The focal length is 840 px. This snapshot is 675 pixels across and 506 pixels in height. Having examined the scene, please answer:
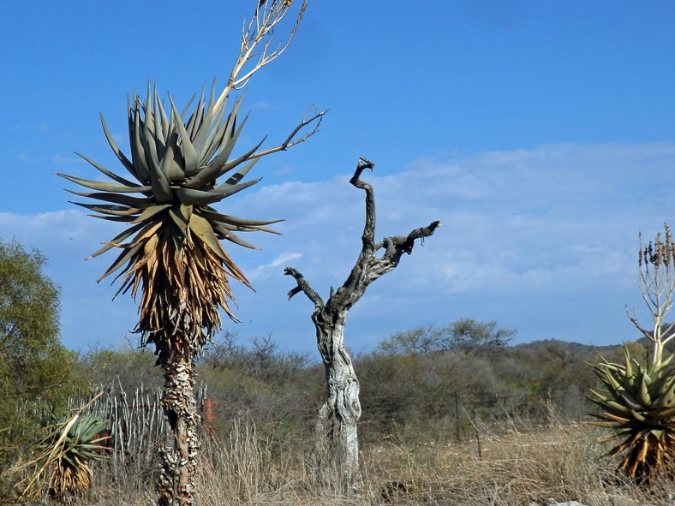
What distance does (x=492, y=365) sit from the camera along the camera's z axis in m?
30.3

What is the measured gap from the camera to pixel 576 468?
9.41 m

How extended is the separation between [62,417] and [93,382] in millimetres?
5202

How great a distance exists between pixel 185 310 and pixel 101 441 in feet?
26.4

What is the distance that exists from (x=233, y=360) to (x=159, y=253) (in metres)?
18.1

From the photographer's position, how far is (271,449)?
1362cm

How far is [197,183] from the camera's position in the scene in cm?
671

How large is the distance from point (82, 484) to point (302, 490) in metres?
4.18

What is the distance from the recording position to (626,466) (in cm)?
918

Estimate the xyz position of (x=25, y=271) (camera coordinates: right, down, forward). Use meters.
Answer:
(-5.35, 0.32, 14.18)

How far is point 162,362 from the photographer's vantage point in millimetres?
6843

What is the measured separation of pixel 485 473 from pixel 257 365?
15.1m

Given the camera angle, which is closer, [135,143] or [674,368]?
[135,143]

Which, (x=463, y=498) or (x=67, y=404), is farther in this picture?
(x=67, y=404)

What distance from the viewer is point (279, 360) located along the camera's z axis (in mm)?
24664

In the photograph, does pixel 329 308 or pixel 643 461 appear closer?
pixel 643 461

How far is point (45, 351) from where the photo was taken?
1403cm

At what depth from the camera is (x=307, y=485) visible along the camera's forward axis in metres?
9.69

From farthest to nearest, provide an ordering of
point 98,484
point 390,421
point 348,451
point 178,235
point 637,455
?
1. point 390,421
2. point 98,484
3. point 348,451
4. point 637,455
5. point 178,235

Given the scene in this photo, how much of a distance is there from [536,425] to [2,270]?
8.97 m

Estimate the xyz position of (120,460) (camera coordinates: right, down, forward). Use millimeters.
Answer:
(-3712, 3545, 14084)

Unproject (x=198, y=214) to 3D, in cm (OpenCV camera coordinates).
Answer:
(-114, -31, 682)

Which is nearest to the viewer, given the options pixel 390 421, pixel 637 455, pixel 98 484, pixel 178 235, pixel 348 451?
pixel 178 235
